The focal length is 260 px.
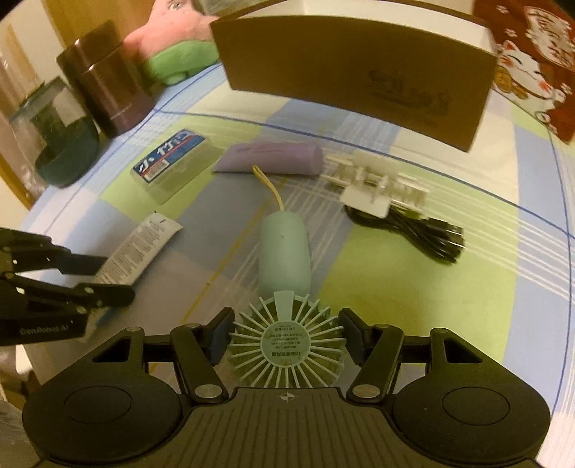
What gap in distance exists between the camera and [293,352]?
0.381 ft

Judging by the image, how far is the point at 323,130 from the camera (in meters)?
0.27

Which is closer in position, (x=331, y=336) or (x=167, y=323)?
(x=331, y=336)

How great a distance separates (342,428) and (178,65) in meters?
0.53

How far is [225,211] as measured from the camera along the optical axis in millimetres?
235

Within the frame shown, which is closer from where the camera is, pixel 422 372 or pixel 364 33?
pixel 422 372

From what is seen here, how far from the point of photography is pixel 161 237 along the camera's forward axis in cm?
21.8

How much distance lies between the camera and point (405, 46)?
0.17 m

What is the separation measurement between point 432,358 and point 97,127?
532 millimetres

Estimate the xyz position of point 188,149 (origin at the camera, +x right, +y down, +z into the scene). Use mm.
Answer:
(-99, -100, 244)

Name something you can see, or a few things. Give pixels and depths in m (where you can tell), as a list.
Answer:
- yellow strap [269,185]: 0.235 m
- bundled black cable [424,234]
- mint green handheld fan [285,288]: 0.139 m
- dark brown canister [104,97]: 0.294 m
- brown cardboard box [352,72]: 0.232 m
- flat purple tube [273,158]: 0.239 m

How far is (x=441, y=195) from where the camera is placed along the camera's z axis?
0.21 meters

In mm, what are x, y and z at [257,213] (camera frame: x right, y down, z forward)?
(-25, -31, 229)

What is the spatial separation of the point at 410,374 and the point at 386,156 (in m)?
0.20

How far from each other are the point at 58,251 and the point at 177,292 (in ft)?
0.37

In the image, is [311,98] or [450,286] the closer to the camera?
[450,286]

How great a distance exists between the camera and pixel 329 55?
22.8cm

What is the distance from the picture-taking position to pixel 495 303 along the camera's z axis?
15.4cm
